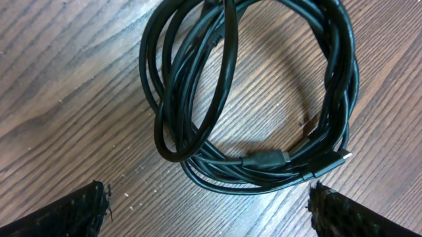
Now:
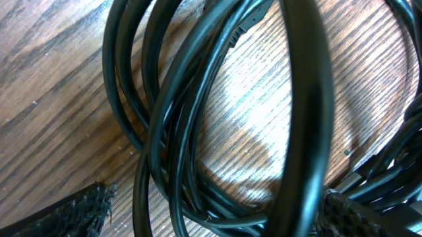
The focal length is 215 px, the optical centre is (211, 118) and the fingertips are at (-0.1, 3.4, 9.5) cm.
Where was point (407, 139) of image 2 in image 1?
[328, 104]
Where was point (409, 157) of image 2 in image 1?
[334, 119]
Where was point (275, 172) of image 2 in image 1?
[248, 136]
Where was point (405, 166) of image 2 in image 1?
[332, 125]
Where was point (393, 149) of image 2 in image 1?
[323, 114]
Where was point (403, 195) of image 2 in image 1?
[331, 145]
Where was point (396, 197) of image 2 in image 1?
[328, 147]
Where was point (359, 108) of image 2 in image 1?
[306, 92]
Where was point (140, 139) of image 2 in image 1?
[156, 104]
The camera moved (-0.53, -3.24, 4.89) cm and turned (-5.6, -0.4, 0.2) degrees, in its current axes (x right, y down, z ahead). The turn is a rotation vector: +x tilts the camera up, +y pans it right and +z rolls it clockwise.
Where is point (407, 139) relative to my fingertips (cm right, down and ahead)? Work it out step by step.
Match in image 1: (328, 104)
Lens distortion: small
Without the rotation = (328, 104) rotated by (5.6, 0.4, -0.2) degrees = (331, 82)
Disparity in x = 331 − 407 = -76 px
Pixels from centre = 331 − 211 = 120 px
Depth = (focal length × move right − pixels from centre × move ahead) ÷ disparity = (215 × (-0.53) − 120 × 4.89) ÷ (-76) = (-113.95 − 586.8) ÷ (-76) = -700.75 ÷ (-76) = 9.2 cm
Right of the camera = (x − centre x) × depth ÷ focal length = (407 − 211) × 9.2 ÷ 215 = 8.4 cm
Down from the camera = (y − centre y) × depth ÷ focal length = (139 − 118) × 9.2 ÷ 215 = 0.9 cm
Offset = (right, down, depth) − fingertips = (8.4, 0.9, 9.2) − (-0.1, 3.4, 9.5) = (8.5, -2.5, -0.3) cm
Between the fingers? no
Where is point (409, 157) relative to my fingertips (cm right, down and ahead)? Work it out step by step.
Match in image 1: (334, 119)
Lens distortion: small
Without the rotation = (334, 119) rotated by (5.6, 0.4, -0.2) degrees = (337, 97)
Disparity in x = 337 − 409 = -72 px
Pixels from centre = 337 − 211 = 126 px
Depth = (focal length × move right − pixels from centre × move ahead) ÷ disparity = (215 × (-0.53) − 126 × 4.89) ÷ (-72) = (-113.95 − 616.14) ÷ (-72) = -730.09 ÷ (-72) = 10.1 cm
Right of the camera = (x − centre x) × depth ÷ focal length = (409 − 211) × 10.1 ÷ 215 = 9.3 cm
Down from the camera = (y − centre y) × depth ÷ focal length = (157 − 118) × 10.1 ÷ 215 = 1.8 cm
Offset = (right, down, depth) − fingertips = (9.3, 1.8, 10.1) − (-0.1, 3.4, 9.5) = (9.4, -1.6, 0.6) cm
Between the fingers? no
